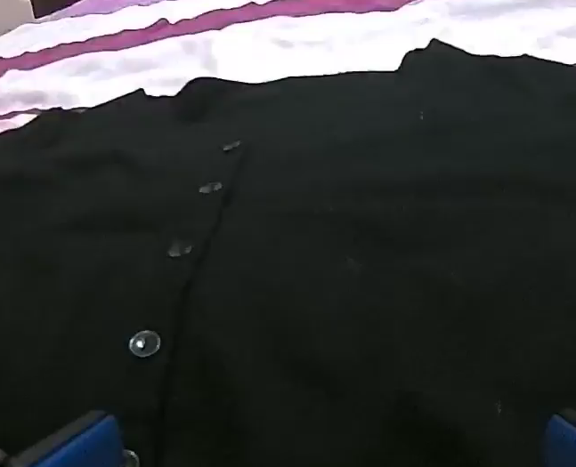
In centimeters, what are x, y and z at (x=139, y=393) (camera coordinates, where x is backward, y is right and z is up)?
(-23.4, -5.5, -5.8)

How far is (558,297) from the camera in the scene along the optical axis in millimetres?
228

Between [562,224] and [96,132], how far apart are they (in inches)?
13.33

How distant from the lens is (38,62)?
0.84 metres

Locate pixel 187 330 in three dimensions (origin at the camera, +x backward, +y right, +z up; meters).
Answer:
(-0.253, -0.039, -0.037)

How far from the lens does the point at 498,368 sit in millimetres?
212

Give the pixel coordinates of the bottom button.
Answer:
(130,465)

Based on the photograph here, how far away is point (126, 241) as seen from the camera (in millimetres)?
309

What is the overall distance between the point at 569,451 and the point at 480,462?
82 mm

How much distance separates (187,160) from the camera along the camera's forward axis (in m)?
0.37

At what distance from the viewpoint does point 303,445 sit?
20.9 centimetres

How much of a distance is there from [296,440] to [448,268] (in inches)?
3.60

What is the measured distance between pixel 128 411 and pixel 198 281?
0.07m

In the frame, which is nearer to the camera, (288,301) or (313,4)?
(288,301)

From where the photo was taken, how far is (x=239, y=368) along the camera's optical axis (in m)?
0.23

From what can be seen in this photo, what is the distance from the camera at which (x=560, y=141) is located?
1.038 feet

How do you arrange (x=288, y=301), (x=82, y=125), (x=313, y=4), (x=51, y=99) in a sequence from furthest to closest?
(x=313, y=4) > (x=51, y=99) > (x=82, y=125) > (x=288, y=301)

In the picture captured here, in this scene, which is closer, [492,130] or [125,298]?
[125,298]
